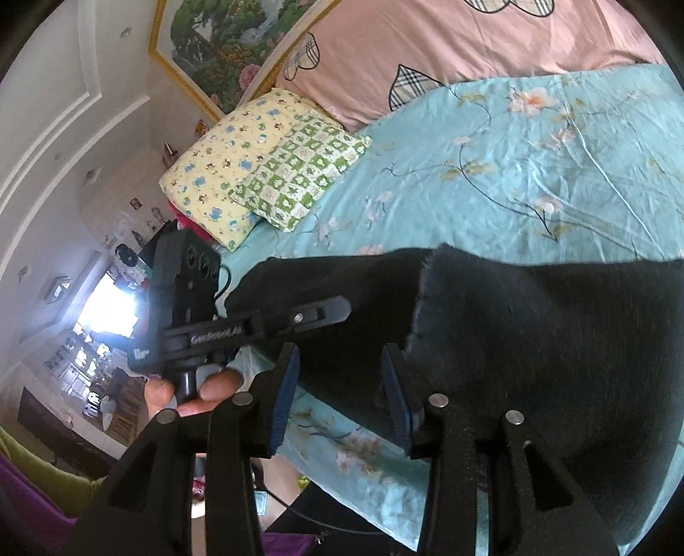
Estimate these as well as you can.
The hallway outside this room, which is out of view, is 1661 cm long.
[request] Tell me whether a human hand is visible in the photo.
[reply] Yes, a hand is visible on the left, holding the device.
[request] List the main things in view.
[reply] In view are a bed with a floral sheet, pillows, a dark piece of fabric, a framed picture, a hand and a black gripper.
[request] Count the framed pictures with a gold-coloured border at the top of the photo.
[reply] There is one framed picture with a gold-coloured border.
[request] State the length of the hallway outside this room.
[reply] The hallway outside this room is 1661 cm long.
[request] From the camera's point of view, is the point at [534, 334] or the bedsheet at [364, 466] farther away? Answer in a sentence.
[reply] Comparing the point at [534, 334] and the bedsheet at [364, 466], the more distant object is the bedsheet.
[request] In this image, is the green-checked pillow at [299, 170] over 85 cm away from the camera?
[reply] No
